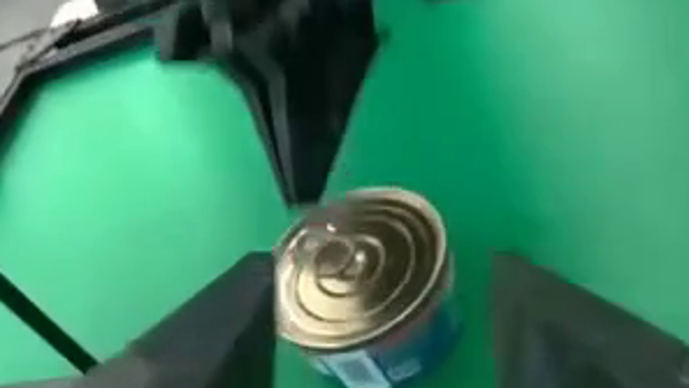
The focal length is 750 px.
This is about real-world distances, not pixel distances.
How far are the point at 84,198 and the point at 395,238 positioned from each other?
305mm

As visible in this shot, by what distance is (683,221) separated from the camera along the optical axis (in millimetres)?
332

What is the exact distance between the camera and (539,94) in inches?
16.77

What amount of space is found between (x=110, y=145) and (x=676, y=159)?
41.1 cm

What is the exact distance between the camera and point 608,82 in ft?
1.347

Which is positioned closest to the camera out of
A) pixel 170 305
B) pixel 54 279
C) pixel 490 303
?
pixel 490 303

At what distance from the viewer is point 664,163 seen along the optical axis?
35.8 centimetres

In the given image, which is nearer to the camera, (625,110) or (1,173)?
(625,110)

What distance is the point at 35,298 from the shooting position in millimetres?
486

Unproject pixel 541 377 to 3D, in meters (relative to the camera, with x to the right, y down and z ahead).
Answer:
(0.021, 0.020, 0.084)

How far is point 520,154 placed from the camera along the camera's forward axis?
1.304ft

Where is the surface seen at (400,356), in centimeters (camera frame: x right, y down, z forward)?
(2.2, 6.6, 31.5)

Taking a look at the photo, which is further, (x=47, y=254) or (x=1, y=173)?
(x=1, y=173)

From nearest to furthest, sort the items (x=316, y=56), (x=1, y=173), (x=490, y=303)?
(x=490, y=303)
(x=316, y=56)
(x=1, y=173)

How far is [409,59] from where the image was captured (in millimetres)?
500

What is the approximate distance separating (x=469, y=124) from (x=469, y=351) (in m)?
0.148

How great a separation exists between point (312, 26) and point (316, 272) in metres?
0.110

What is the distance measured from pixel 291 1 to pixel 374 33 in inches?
1.45

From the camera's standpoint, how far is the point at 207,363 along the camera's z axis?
7.0 centimetres

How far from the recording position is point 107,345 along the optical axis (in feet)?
1.403

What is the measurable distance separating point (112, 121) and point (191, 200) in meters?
0.165

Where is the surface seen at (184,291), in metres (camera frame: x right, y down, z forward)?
(-0.092, 0.055, 0.432)

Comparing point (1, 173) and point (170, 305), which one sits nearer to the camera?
point (170, 305)
